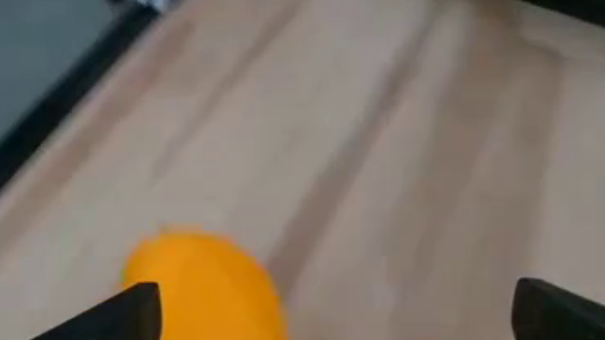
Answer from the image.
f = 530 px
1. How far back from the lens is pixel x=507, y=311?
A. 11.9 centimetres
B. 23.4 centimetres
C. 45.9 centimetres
B
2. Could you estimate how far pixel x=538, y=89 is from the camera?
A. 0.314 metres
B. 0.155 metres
A
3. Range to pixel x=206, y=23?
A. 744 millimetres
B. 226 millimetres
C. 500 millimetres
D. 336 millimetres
D
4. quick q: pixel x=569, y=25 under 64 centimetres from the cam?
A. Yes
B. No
A
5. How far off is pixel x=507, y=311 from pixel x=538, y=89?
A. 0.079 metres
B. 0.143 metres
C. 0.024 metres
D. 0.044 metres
B
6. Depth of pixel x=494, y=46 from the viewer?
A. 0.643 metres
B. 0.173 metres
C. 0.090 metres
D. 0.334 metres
D
